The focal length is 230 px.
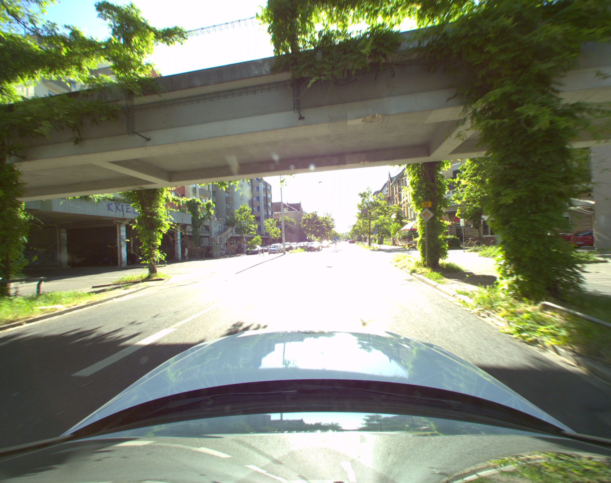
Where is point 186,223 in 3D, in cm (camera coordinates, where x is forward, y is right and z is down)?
(3089, -1663, -227)

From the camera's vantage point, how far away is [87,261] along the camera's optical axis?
99.8 feet

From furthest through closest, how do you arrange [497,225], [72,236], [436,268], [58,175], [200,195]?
[200,195] → [72,236] → [58,175] → [436,268] → [497,225]

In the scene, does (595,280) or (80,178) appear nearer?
(595,280)

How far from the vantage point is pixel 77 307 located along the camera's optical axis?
6373mm

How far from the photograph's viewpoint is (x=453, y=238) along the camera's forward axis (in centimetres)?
2467

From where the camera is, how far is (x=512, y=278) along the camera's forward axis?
478 centimetres

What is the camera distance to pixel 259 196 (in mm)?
64551

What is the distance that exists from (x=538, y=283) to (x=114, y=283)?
52.0 ft

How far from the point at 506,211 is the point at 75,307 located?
10954 mm

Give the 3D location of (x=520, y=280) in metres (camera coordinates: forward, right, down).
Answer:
(4.55, 4.20, 0.79)

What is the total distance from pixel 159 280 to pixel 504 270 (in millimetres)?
13942

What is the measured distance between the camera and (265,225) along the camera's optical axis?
6343 cm

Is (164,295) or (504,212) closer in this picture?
(504,212)

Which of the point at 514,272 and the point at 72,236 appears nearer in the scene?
the point at 514,272

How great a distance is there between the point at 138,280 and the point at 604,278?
17715 millimetres

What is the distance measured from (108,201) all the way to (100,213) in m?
1.35

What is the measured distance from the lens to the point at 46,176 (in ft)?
34.8

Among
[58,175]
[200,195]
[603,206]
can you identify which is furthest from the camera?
[200,195]

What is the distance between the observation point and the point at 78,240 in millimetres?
33369

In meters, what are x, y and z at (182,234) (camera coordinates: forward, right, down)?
(36.01, -20.04, -0.94)

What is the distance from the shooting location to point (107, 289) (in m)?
9.88

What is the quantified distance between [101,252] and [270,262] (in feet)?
100
